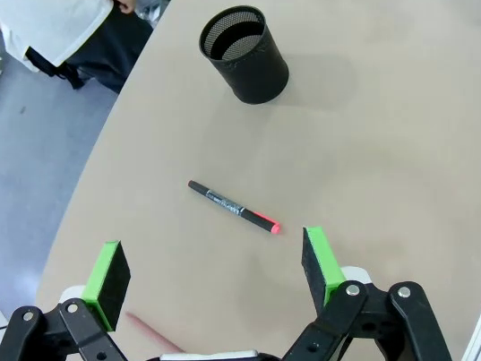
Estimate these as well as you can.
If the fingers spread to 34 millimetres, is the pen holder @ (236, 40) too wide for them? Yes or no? yes
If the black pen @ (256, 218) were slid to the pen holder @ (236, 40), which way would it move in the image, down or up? up
